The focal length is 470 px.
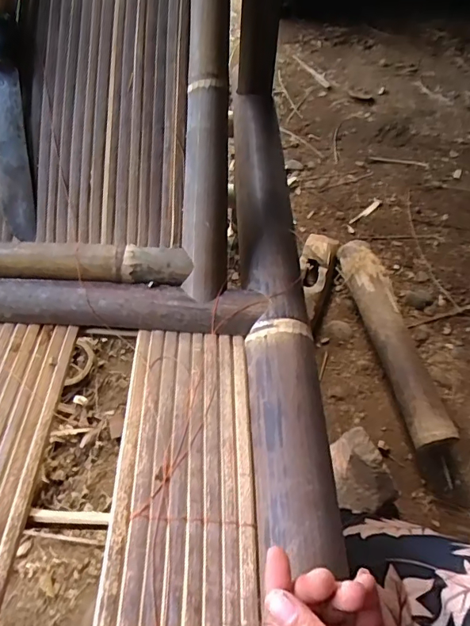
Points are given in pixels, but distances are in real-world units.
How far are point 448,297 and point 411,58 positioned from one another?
926 mm

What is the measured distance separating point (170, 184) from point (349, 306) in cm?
50.9

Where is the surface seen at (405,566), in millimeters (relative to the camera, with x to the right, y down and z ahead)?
(149, 223, 457)

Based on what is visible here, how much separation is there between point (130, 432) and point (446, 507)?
528mm

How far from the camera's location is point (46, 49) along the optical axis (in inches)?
19.68

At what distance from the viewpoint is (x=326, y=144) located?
1.21 meters

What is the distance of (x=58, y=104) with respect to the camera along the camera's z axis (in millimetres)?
500

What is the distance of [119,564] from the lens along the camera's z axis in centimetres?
37.1

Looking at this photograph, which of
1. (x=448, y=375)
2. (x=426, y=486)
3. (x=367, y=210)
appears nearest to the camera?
(x=426, y=486)

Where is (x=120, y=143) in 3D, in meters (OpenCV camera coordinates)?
(-0.133, -0.196, 0.510)

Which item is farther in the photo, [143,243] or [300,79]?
[300,79]

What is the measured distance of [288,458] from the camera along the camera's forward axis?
40.8cm

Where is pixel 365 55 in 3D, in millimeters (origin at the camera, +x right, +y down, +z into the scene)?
(415, -825, 1462)

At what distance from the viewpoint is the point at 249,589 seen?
14.52 inches

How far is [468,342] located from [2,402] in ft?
2.60

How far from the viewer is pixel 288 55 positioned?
55.30 inches

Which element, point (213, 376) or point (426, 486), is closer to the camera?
point (213, 376)

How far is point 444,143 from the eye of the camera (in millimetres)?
1242

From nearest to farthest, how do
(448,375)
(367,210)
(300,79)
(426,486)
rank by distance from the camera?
(426,486) → (448,375) → (367,210) → (300,79)

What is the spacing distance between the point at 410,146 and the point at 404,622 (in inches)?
43.57

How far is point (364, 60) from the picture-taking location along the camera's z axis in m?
1.44

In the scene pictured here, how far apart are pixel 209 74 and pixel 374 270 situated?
517mm

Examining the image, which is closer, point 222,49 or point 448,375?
point 222,49
